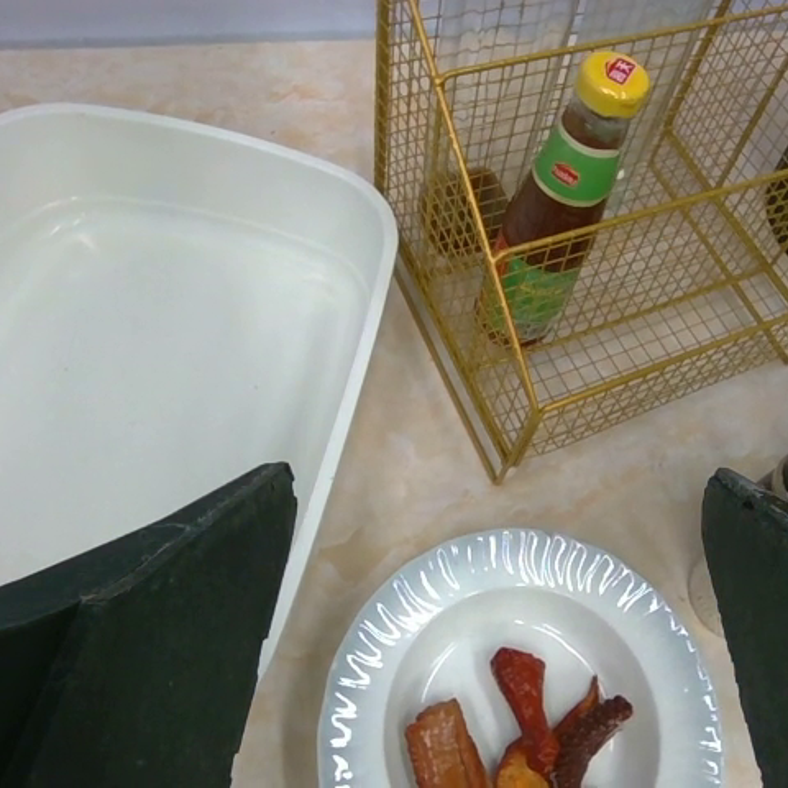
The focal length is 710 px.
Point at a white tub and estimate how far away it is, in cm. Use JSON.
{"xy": [86, 343], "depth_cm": 45.6}
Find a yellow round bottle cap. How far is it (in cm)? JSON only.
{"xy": [611, 82], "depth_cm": 30.9}
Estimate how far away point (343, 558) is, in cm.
42.3
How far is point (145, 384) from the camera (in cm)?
45.0
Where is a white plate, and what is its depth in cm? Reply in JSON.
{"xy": [524, 590], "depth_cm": 40.1}
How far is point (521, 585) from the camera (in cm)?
39.9
